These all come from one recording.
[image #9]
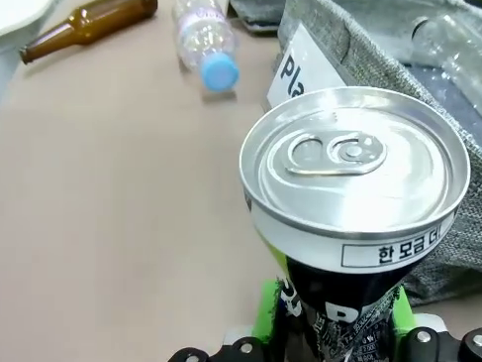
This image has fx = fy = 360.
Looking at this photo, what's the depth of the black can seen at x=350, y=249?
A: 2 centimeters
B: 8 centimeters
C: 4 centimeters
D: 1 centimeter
B
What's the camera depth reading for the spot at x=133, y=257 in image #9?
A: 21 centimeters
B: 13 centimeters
A
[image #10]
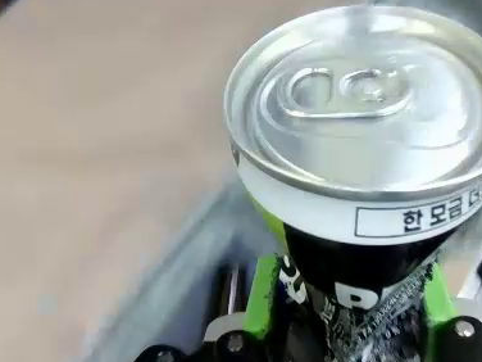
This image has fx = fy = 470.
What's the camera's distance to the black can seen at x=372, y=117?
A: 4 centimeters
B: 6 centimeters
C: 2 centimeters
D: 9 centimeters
D
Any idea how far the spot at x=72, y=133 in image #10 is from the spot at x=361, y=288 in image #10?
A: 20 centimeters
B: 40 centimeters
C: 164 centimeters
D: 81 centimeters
B
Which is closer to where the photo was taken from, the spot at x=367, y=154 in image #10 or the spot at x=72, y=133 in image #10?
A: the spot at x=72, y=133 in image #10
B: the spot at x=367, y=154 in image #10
B
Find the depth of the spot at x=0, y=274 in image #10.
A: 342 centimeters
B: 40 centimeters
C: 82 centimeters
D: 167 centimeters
B
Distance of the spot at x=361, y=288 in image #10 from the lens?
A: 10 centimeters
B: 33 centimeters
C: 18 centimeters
A
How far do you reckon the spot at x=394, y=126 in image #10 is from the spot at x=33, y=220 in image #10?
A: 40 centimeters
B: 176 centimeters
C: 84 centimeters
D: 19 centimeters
A
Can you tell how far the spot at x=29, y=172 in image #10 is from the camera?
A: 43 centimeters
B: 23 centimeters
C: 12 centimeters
A
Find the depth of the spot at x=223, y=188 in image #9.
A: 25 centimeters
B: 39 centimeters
A
